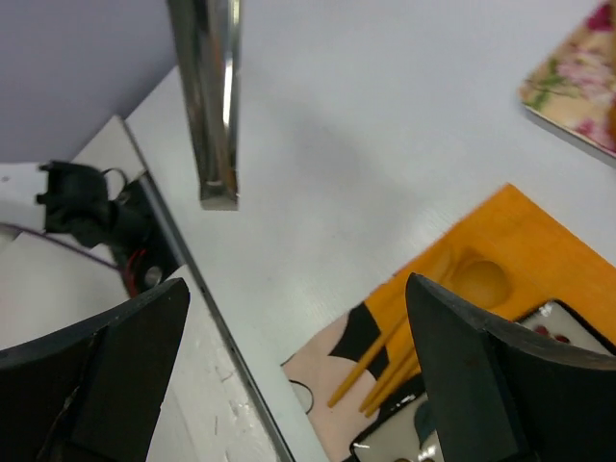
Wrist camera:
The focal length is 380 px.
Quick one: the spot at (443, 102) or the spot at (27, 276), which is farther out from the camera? spot at (27, 276)
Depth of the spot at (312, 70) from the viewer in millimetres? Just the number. 517
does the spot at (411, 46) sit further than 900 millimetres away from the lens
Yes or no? no
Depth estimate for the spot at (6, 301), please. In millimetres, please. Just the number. 681
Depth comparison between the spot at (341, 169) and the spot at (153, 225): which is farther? spot at (153, 225)
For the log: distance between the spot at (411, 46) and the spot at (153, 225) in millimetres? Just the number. 420
